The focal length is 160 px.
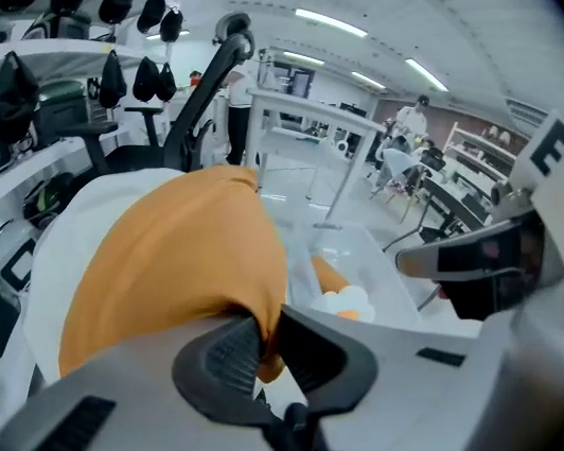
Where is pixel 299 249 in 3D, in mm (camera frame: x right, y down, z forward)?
(75, 104, 676)

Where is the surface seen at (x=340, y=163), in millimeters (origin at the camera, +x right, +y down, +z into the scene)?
(288, -299, 737)

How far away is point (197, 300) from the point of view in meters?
0.084

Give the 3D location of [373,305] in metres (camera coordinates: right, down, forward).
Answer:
(0.472, 0.401, 0.714)

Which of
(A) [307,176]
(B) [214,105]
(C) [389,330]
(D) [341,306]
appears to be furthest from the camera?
(A) [307,176]

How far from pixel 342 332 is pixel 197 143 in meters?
0.786

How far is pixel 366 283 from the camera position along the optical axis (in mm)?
788

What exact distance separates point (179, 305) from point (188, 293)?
0.010 meters

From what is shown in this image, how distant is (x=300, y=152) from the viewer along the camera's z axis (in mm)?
715

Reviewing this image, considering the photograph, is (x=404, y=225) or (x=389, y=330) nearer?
(x=389, y=330)

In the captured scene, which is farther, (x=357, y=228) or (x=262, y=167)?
(x=262, y=167)

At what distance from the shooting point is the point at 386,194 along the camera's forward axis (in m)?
2.442

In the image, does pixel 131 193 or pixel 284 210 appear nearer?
pixel 131 193

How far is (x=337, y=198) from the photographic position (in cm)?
85.0

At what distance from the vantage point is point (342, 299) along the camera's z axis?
0.648m

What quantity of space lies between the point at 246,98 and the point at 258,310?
5.701 feet

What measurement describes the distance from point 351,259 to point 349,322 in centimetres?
93.5

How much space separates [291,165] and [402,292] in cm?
216.1

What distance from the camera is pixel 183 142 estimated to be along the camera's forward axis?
52.0 cm

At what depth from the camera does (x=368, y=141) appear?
634mm

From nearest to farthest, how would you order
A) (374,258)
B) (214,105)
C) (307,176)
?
1. (374,258)
2. (214,105)
3. (307,176)

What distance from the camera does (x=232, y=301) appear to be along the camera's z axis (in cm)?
8.6

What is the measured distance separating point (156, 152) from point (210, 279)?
979 millimetres
